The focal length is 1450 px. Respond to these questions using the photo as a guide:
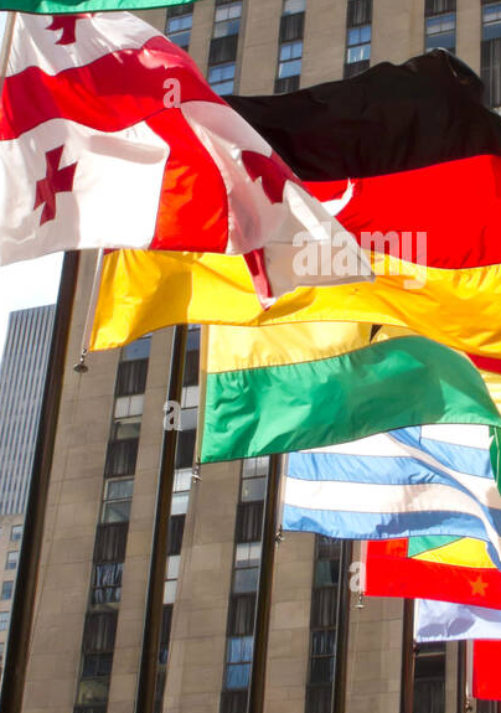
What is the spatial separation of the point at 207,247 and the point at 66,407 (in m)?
58.9

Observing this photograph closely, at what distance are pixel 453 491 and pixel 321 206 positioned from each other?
16.9 feet

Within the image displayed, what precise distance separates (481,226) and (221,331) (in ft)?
9.16

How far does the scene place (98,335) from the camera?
12.1 m

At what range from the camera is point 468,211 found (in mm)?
14310

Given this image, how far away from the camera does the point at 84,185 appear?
1145 centimetres

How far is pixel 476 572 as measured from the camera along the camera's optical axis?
18191 millimetres

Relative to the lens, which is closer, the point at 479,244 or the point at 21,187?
the point at 21,187

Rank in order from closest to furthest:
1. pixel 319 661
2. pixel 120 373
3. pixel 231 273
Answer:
pixel 231 273
pixel 319 661
pixel 120 373

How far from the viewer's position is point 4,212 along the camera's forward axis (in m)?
11.1

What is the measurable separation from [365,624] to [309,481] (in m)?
39.1

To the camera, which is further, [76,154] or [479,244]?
[479,244]

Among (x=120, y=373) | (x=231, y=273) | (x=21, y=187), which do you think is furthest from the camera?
(x=120, y=373)

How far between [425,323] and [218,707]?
146 feet

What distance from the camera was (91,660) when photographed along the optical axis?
60397mm

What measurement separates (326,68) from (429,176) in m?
54.9

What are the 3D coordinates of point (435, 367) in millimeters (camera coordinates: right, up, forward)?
(1834, -110, 14287)

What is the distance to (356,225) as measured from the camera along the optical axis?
14.1 meters

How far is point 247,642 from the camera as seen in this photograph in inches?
2276

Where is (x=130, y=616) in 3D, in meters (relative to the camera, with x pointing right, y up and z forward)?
(-4.86, -10.66, 60.44)

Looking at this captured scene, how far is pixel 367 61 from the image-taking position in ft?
223

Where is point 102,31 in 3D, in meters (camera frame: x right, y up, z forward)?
(-1.25, 2.75, 12.35)

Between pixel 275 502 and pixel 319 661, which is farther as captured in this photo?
pixel 319 661
